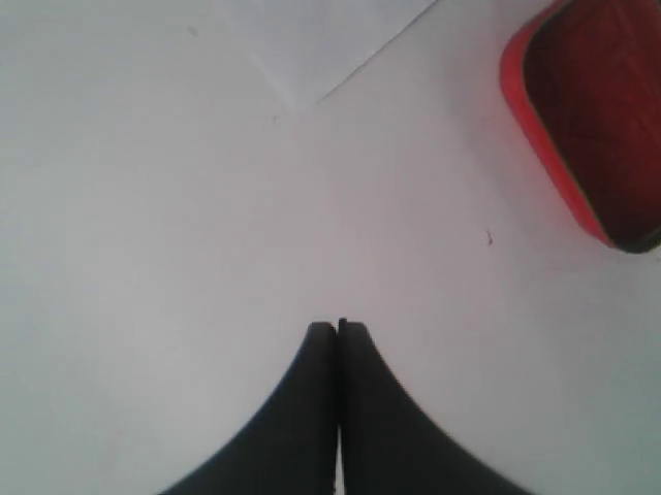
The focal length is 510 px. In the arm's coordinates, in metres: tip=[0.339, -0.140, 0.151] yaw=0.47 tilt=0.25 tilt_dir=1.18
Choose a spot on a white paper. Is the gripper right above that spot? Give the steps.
White paper: pixel (308, 43)
Where the gripper would land: (281, 237)
Gap right in the picture ≈ 0.013 m
Gap up in the picture ≈ 0.090 m
Picture right, in the arm's axes = (cos(yaw), sin(yaw)) = (cos(0.47), sin(0.47)) = (0.892, 0.453)
Picture up, in the arm's axes = (-sin(yaw), cos(yaw)) = (-0.453, 0.892)
Move = gap right × picture right + gap up × picture up = 0.013 × (0.892, 0.453) + 0.090 × (-0.453, 0.892) = (-0.029, 0.086) m
Target = tip + move = (0.339, -0.140) + (-0.029, 0.086) = (0.310, -0.054) m
Distance to move = √((-0.029)² + 0.086²) = 0.091 m
Lined up (within 0.02 m)? 0.091 ≥ 0.02, so no
